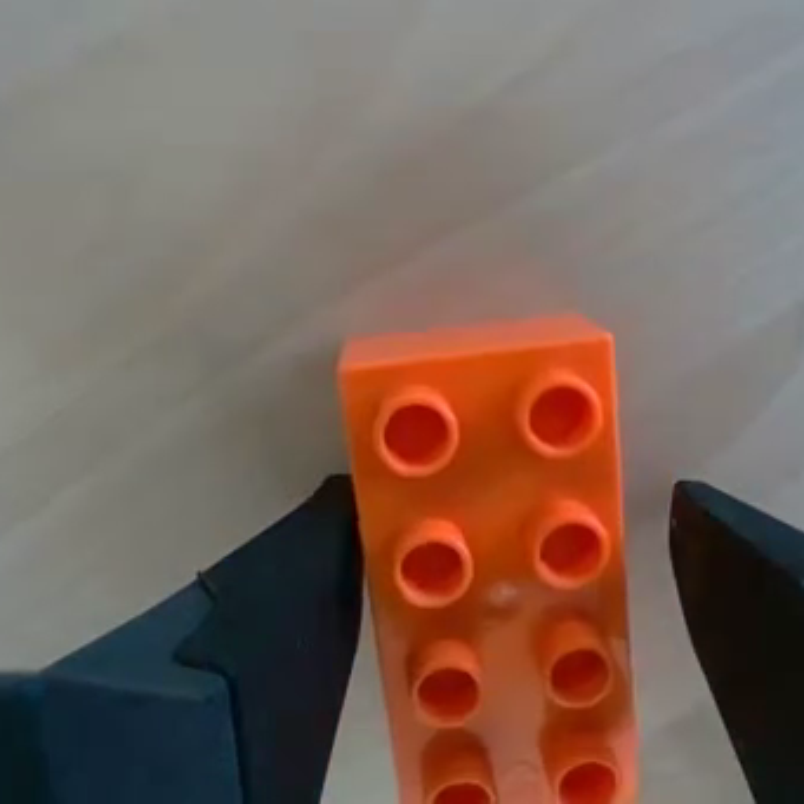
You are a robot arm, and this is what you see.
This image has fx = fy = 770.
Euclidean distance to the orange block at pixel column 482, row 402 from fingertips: 0.03 meters
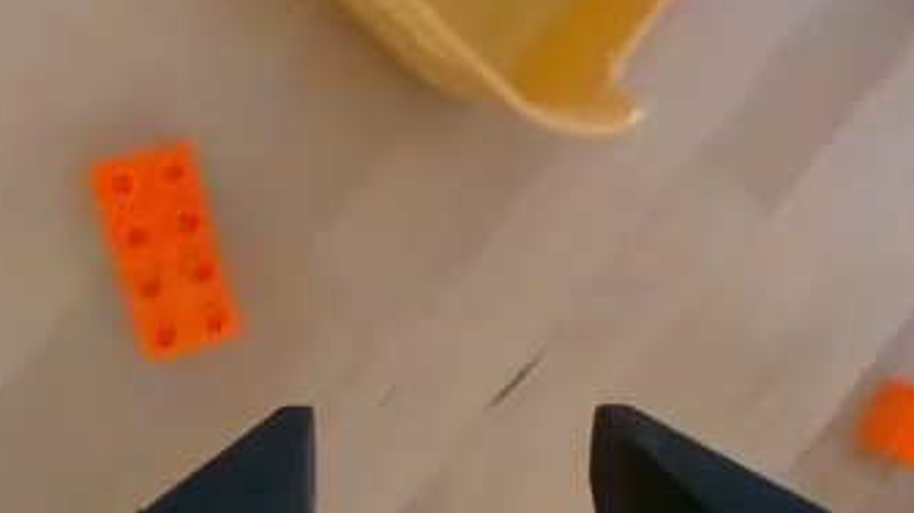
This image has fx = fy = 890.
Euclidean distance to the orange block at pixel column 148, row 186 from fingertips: 0.18 meters
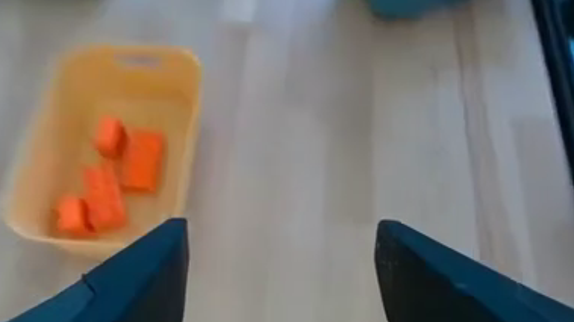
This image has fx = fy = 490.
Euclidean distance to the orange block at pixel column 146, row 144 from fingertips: 0.40 meters
